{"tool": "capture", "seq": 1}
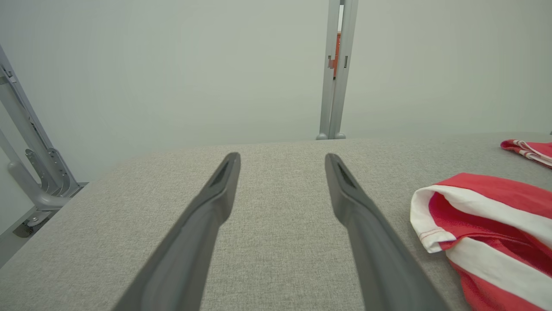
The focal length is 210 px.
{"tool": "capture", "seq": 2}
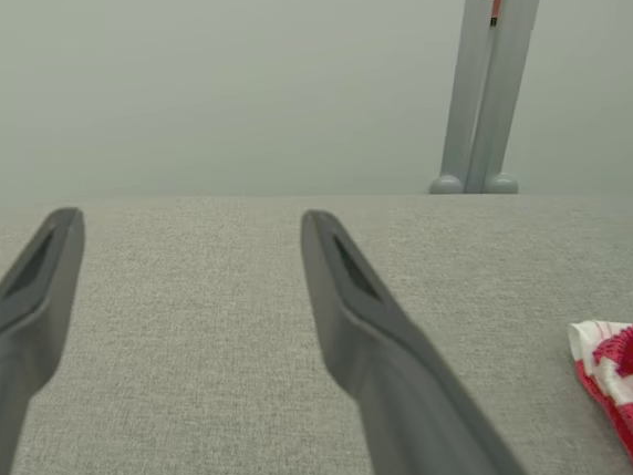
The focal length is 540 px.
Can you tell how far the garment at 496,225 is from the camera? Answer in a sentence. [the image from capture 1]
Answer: The z-distance from the camera to the garment at 496,225 is 7.2 inches.
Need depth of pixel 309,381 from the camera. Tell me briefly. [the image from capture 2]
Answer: The depth of pixel 309,381 is 10.6 inches.
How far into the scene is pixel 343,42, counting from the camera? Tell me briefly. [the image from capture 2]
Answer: Pixel 343,42 is at a depth of 26.0 inches.
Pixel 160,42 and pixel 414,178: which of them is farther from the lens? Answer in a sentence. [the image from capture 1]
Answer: Looking at pixel 160,42 and pixel 414,178, the one further back is pixel 160,42.
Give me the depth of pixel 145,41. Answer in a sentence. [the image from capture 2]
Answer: The distance between the camera and pixel 145,41 comes out to 24.9 inches.
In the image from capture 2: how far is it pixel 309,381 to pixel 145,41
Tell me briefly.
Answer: As the crow flies, pixel 309,381 to pixel 145,41 is 20.5 inches.
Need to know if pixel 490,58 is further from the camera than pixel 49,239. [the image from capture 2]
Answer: Yes
